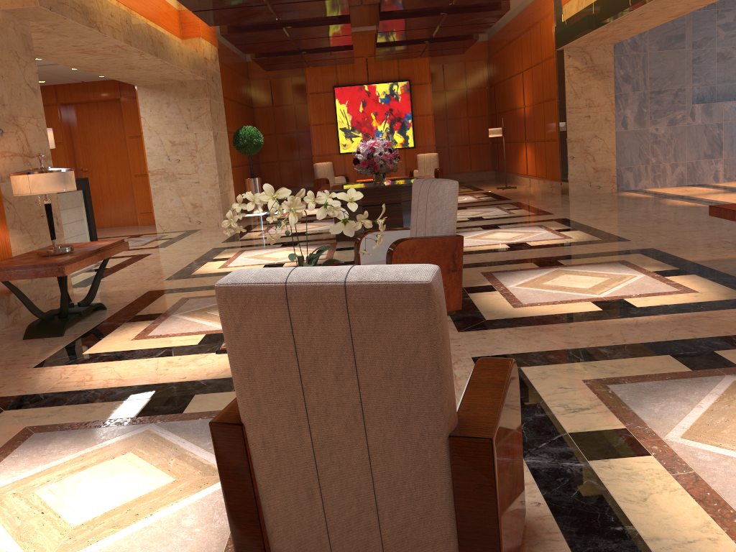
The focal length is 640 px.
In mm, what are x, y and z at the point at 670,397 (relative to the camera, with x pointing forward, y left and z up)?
(2887, -1373, -668)

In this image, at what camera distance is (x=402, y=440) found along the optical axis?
1.49 meters

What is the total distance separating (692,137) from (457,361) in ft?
34.9

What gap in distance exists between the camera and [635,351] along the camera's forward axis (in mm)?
3510

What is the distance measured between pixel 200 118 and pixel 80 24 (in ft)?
17.5

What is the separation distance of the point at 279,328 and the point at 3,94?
5391 mm

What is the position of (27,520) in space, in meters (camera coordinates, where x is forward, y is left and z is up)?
(2.32, 1.24, -0.98)

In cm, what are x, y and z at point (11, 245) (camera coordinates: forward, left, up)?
(558, 313, 4)

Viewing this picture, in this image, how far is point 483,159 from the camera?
1890cm

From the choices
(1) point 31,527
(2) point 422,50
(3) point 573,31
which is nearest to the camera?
(1) point 31,527

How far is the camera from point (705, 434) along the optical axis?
8.28 ft

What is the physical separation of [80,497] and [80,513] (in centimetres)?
13

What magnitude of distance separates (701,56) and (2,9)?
11.7 metres

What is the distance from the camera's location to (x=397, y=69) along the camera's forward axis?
16365mm

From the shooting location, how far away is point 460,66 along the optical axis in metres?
18.5

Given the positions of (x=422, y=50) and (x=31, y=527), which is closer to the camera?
(x=31, y=527)

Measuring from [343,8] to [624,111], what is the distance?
5952mm

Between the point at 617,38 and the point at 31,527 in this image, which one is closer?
the point at 31,527

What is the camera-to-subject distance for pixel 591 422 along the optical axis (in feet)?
8.88

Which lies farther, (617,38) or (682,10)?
(617,38)

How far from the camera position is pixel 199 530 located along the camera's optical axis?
2.16 metres

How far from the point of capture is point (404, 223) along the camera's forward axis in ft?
27.8

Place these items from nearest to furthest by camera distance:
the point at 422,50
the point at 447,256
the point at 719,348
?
the point at 719,348 → the point at 447,256 → the point at 422,50
